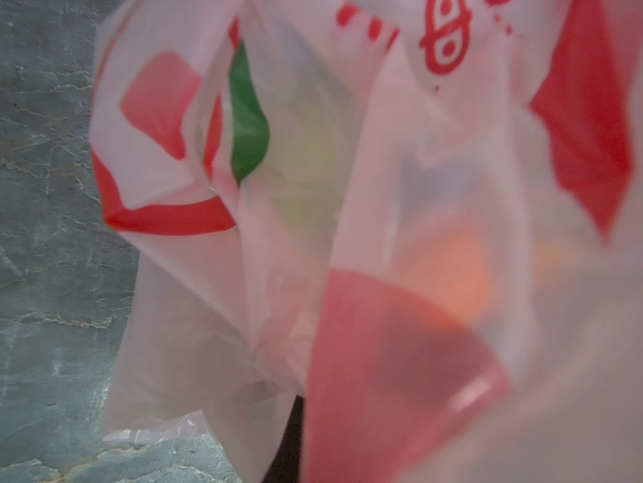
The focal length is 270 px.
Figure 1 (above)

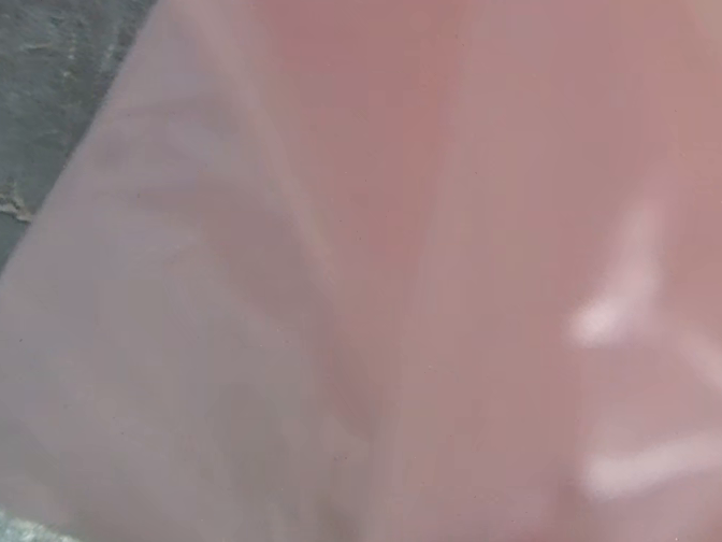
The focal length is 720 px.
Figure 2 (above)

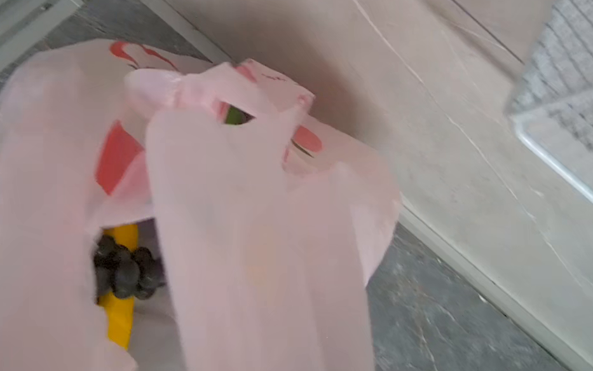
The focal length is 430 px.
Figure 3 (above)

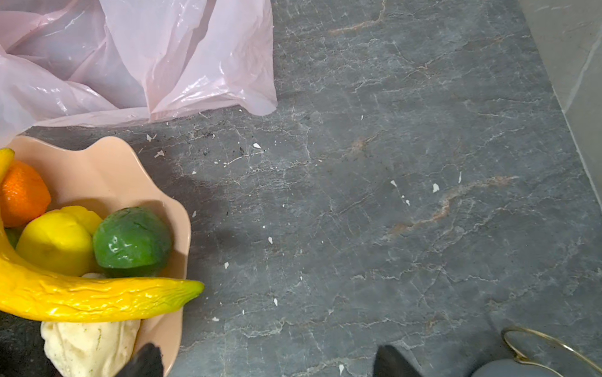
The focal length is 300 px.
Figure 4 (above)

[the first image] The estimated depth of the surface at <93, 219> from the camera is 5.3 in.
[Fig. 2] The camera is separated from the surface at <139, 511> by 5.9 in.
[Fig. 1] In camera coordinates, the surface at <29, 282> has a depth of 4.9 in.
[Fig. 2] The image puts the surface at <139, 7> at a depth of 5.5 in.
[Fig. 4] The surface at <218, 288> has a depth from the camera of 11.4 in.
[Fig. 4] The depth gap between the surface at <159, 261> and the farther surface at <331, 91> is 6.7 in.
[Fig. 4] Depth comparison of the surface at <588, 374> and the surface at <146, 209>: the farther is the surface at <588, 374>.
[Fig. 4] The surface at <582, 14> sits 18.2 in from the camera.
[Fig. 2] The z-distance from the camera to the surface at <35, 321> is 5.8 in.
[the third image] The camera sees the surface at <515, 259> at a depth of 19.2 in.
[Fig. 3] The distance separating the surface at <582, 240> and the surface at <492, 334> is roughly 5.7 in.
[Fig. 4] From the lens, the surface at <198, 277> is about 11.5 in away.
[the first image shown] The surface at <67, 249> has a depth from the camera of 5.1 in.
